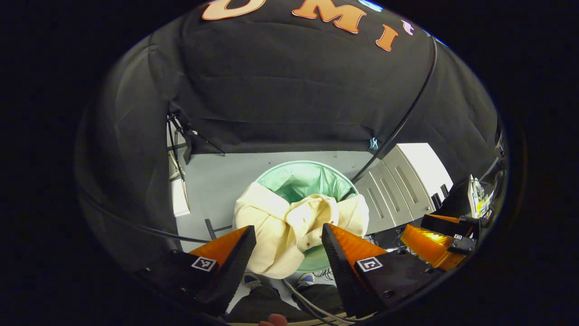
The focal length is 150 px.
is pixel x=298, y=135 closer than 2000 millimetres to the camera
yep
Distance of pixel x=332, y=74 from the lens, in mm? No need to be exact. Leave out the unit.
593
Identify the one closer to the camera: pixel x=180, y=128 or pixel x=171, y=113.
pixel x=171, y=113
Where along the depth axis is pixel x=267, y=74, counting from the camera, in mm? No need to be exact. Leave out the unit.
585
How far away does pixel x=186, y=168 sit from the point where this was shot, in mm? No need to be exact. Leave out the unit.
874
